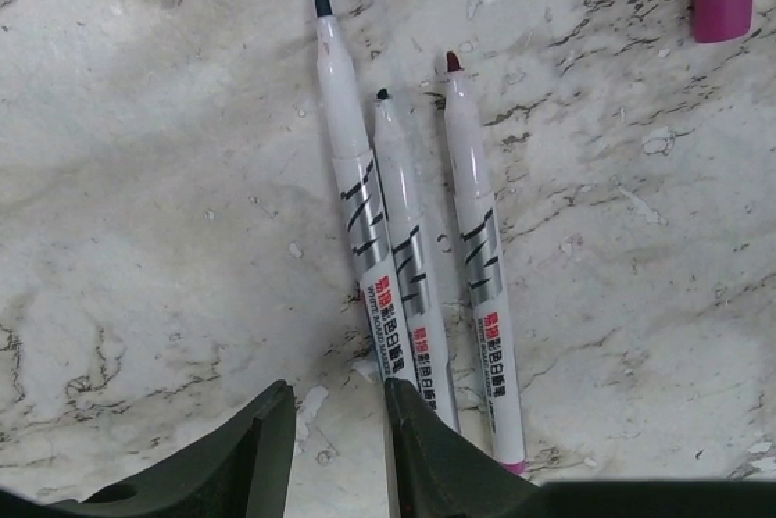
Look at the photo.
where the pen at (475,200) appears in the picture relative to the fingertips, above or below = above
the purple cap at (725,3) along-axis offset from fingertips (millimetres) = 47
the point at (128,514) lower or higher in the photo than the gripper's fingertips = lower
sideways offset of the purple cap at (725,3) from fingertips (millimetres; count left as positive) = -87
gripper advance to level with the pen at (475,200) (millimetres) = 27
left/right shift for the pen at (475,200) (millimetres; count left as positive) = -35
